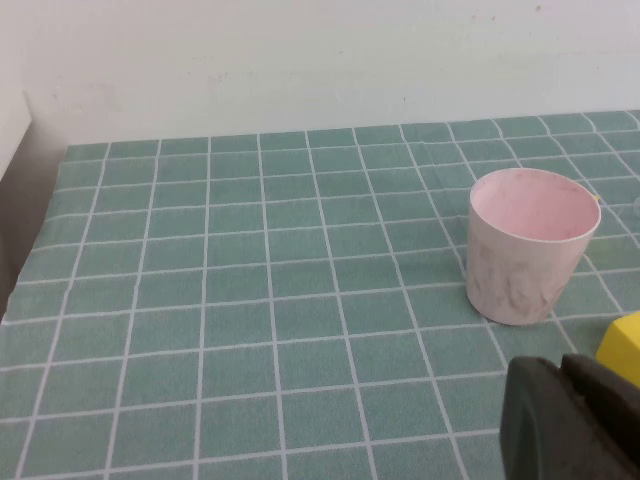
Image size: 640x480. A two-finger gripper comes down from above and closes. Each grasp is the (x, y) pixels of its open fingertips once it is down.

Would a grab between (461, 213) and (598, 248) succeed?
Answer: Yes

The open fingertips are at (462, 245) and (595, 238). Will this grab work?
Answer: Yes

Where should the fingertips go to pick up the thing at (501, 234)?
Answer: [[457, 220], [597, 253]]

